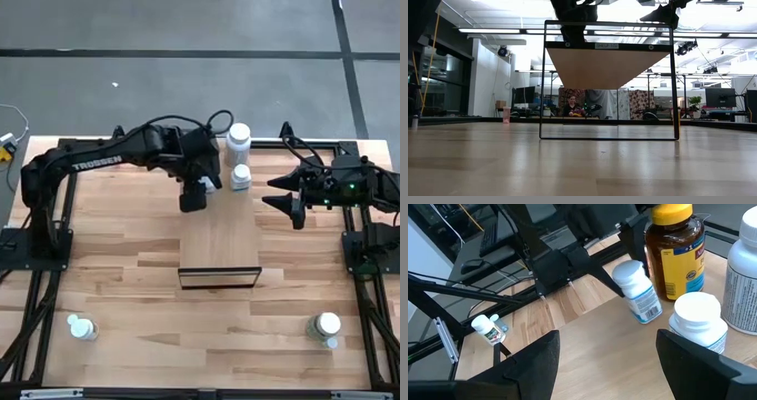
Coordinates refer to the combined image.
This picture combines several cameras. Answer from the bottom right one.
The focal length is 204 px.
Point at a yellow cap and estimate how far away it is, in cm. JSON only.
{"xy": [672, 211], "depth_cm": 22.6}
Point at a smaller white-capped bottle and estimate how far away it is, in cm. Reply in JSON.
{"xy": [699, 318], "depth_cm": 17.9}
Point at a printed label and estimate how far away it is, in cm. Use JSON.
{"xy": [756, 302], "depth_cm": 19.8}
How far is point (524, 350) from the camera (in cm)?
7.8
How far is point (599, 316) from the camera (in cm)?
33.9
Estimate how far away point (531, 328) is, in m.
0.611
